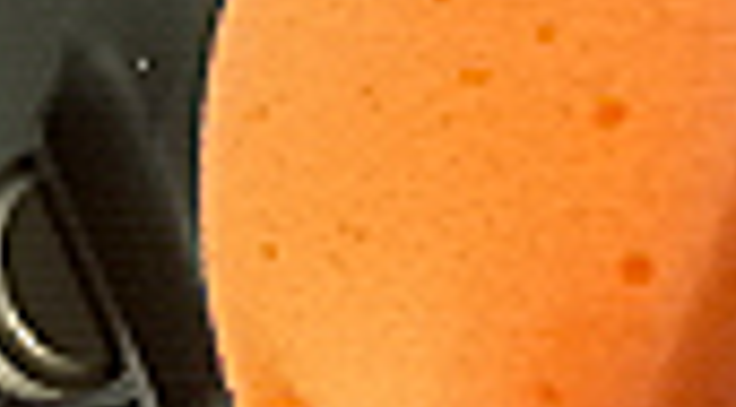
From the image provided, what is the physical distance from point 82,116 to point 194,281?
4.24 inches

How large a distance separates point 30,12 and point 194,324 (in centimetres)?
24.3

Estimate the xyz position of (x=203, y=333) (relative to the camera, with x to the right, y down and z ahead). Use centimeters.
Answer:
(-8.8, 7.0, 41.0)

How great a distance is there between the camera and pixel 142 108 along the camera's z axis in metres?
0.41

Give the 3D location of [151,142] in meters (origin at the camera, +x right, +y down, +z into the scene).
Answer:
(-0.115, -0.032, 0.404)

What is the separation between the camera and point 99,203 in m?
0.39

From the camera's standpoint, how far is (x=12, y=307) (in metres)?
0.36

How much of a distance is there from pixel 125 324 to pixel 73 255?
4.5cm

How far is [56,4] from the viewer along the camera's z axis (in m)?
0.45

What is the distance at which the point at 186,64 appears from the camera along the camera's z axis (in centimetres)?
42.4

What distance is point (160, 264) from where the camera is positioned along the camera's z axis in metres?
0.40

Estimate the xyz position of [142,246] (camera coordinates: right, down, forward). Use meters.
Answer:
(-0.117, 0.023, 0.397)

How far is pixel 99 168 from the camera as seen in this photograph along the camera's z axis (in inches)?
15.65

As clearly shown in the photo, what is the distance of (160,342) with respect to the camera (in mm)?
407

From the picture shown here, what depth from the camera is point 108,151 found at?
1.315 feet
